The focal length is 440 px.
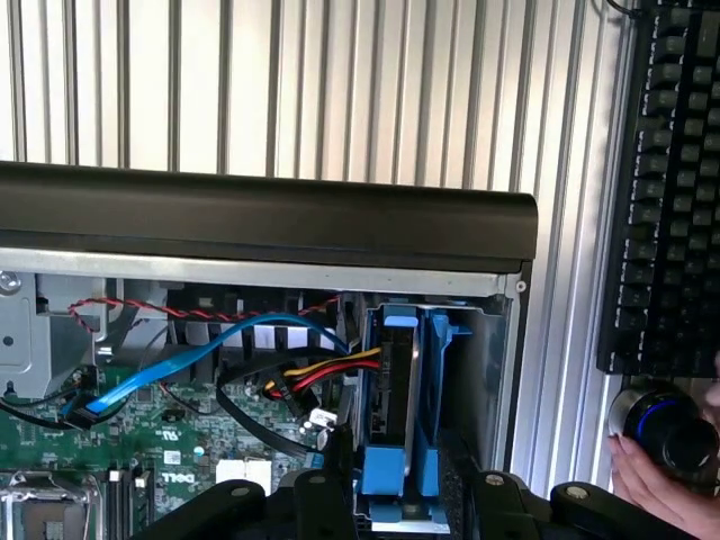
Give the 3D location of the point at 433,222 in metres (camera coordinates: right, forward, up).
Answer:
(0.033, 0.198, 0.024)

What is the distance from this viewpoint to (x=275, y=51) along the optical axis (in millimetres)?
350

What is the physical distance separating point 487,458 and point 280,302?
0.471 ft

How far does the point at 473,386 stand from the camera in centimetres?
25.8

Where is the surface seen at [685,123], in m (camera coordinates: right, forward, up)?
(0.250, 0.334, 0.116)

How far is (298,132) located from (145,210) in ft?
0.63

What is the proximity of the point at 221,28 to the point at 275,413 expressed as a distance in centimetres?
31.1

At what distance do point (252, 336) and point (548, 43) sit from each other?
32.7cm

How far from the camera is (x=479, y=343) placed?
0.26 meters

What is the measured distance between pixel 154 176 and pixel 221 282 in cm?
5.6

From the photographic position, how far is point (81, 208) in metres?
0.19

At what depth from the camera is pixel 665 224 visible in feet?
1.14

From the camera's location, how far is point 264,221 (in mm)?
195

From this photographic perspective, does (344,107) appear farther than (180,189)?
Yes

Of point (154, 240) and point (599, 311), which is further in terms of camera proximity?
point (599, 311)

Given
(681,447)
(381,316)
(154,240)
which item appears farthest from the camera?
(681,447)

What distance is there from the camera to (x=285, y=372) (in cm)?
19.1

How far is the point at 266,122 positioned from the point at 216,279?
20.2cm

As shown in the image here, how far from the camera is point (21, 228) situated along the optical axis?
192mm

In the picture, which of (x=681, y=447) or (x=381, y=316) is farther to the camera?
(x=681, y=447)

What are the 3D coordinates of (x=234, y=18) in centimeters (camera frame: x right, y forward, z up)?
(-9.8, 34.6, 20.2)

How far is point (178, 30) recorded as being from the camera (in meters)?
0.35

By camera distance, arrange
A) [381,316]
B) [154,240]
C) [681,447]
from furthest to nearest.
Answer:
[681,447], [381,316], [154,240]
